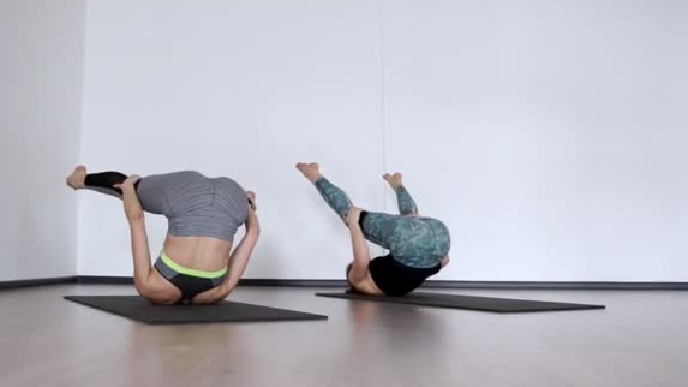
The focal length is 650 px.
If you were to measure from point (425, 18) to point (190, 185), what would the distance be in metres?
3.36

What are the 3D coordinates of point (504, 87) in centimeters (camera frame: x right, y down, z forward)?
(134, -89, 543)

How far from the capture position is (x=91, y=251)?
541 centimetres

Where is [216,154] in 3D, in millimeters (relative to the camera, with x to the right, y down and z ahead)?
(-1065, -327, 5443)

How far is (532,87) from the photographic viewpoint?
5422 millimetres

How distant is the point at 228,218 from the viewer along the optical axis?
9.54 feet

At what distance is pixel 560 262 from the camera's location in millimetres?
5240

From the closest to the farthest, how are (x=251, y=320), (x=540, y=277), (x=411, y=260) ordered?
(x=251, y=320) < (x=411, y=260) < (x=540, y=277)

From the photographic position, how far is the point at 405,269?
12.6 feet

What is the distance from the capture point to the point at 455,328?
2.42 m

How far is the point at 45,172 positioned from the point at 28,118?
453 millimetres

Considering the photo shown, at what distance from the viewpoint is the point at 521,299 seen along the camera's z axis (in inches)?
150

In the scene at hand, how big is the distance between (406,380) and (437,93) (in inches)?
170

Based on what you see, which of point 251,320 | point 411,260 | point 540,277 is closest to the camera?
point 251,320

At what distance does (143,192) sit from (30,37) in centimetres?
234

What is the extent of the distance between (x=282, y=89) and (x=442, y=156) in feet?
4.80

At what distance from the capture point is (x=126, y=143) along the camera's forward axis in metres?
5.48

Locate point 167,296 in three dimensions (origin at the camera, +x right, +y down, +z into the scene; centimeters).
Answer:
(-79, 46, 290)

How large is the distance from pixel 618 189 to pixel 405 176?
5.69ft

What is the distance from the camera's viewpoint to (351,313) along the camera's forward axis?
298 cm

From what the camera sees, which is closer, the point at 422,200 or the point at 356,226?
the point at 356,226

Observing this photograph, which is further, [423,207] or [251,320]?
[423,207]
